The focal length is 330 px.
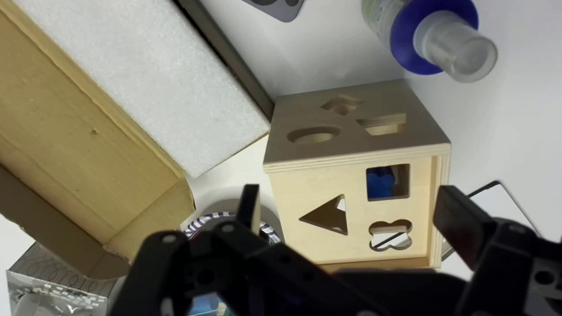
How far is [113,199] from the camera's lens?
14.50 inches

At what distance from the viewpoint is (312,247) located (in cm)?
31.2

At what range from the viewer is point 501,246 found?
0.097 meters

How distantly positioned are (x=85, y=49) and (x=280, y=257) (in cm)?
32.1

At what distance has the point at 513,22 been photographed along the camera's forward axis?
13.01 inches

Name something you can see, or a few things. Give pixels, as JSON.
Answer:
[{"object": "striped bowl", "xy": [215, 216]}]

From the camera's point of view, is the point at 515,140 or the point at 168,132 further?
the point at 515,140

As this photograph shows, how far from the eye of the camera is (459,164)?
1.348ft

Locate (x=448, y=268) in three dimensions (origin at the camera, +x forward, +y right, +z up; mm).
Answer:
(491, 253, -167)

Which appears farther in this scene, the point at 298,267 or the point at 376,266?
the point at 376,266

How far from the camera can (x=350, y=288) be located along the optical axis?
78mm

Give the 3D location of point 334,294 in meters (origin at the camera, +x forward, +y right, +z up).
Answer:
(0.076, 0.012, -0.032)

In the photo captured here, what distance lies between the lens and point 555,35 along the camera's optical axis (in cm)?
33.3

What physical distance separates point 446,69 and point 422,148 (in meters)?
0.075

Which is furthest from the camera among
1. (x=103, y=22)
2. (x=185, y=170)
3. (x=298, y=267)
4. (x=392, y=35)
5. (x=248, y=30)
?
(x=185, y=170)

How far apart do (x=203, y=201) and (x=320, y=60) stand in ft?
0.784

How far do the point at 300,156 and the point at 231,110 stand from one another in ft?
0.374

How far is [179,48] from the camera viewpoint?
0.311 m
